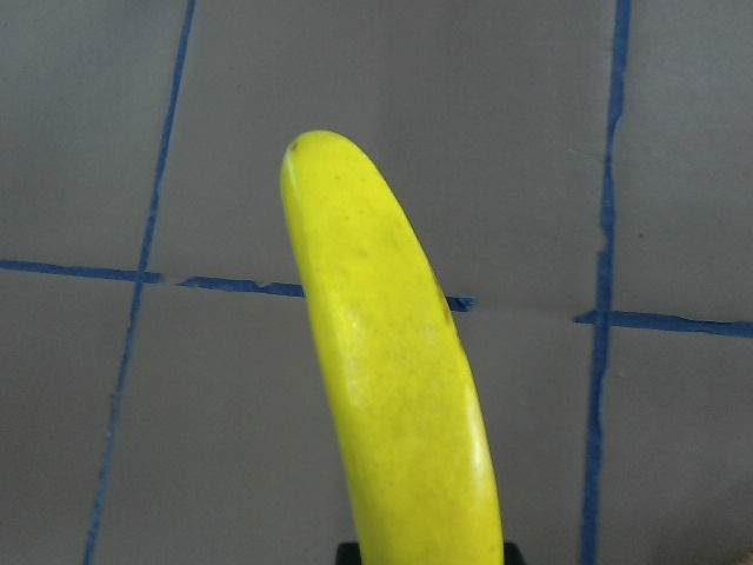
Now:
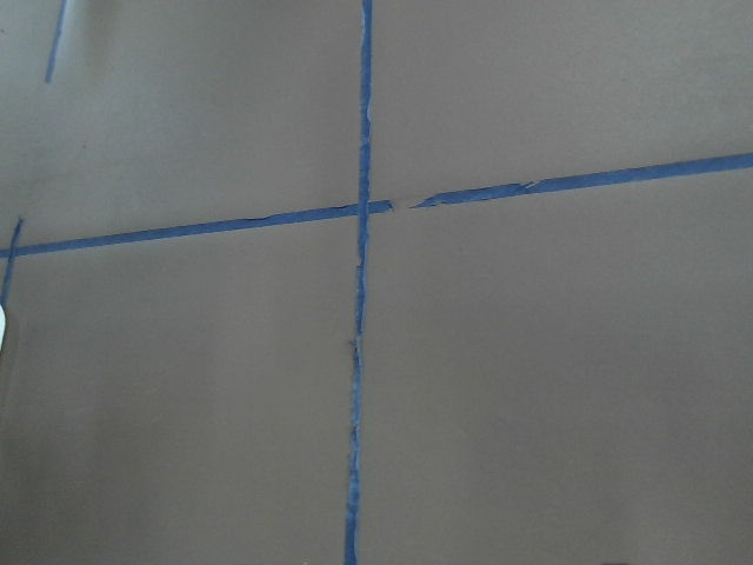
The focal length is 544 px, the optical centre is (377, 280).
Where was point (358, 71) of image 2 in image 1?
[160, 144]
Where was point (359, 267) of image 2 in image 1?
[128, 330]
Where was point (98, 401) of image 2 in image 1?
out of view
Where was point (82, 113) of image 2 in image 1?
out of view
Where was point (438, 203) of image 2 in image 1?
[194, 285]
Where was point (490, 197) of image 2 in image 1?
[232, 289]
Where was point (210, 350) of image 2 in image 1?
[13, 377]
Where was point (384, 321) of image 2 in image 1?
[137, 382]
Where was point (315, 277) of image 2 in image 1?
[96, 331]
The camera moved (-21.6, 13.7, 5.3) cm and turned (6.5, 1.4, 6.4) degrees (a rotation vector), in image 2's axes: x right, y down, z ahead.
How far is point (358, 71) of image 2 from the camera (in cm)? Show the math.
In image 1: (160, 144)
Lens distortion: small
Without the rotation = (160, 144) rotated by (-6.5, -1.4, -6.4) degrees = (138, 232)
Disparity in x = 138 - 358 = -220 px
Pixels from centre = 138 - 377 = -239 px
Depth = (focal length * move right - pixels from centre * move ahead) / disparity = (544 * (-21.6) - (-239) * 5.3) / (-220) = (-11750.4 - (-1266.7)) / (-220) = -10483.7 / (-220) = 47.7 cm
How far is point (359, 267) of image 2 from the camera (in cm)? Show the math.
In image 1: (128, 330)
Lens distortion: small
Without the rotation = (128, 330) rotated by (-6.5, -1.4, -6.4) degrees = (117, 423)
Disparity in x = 117 - 359 = -242 px
Pixels from centre = 117 - 377 = -260 px
Depth = (focal length * move right - pixels from centre * move ahead) / disparity = (544 * (-21.6) - (-260) * 5.3) / (-242) = (-11750.4 - (-1378)) / (-242) = -10372.4 / (-242) = 42.9 cm
